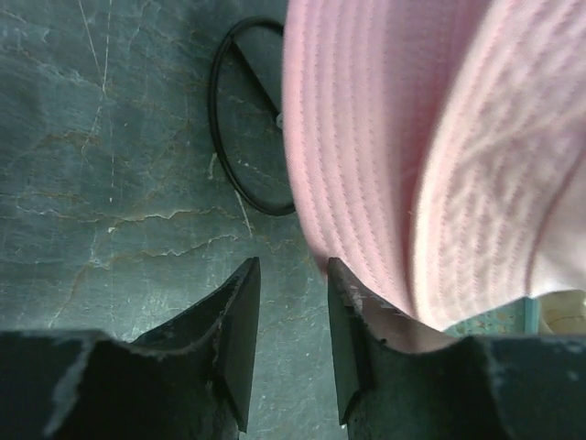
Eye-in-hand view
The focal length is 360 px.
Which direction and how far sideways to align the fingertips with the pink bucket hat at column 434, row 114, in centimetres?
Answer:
Probably 5.1 centimetres to the right.
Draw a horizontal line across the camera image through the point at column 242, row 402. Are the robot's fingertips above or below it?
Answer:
The robot's fingertips appear above the point at column 242, row 402 in the camera image.
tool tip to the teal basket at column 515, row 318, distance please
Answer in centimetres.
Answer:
Around 34.5 centimetres, I'd say.
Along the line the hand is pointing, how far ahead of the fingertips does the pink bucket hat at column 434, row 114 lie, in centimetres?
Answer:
The pink bucket hat at column 434, row 114 is 2.8 centimetres ahead.
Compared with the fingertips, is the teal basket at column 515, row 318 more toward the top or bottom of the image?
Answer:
The teal basket at column 515, row 318 is nearer the bottom of the image than the fingertips.
